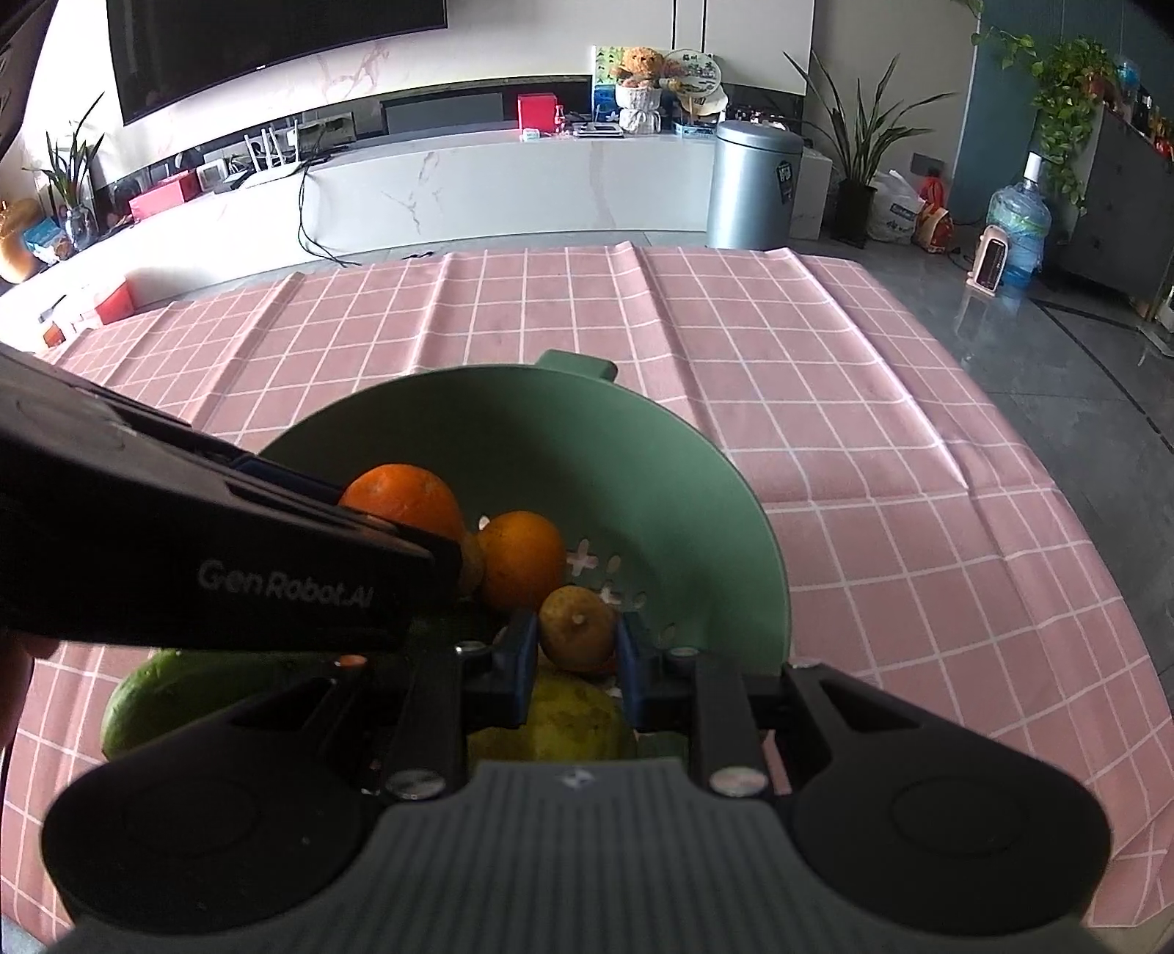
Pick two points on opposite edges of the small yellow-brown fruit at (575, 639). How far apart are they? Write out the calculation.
Physical size ≈ 2.4 cm
Edge pixels: (573, 674), (580, 586)
Size in pixels = √((580 - 573)² + (674 - 586)²) = 88 px
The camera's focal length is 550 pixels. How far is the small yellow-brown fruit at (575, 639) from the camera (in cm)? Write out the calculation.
Depth = focal length · physical size / size in pixels = 550 · 2.4 / 88 = 15.0 cm
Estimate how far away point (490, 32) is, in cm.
121.4
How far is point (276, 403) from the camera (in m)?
0.331
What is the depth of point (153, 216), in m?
1.262
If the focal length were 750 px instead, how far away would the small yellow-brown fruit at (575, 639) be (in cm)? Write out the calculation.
Depth = focal length · physical size / size in pixels = 750 · 2.4 / 88 = 20.5 cm
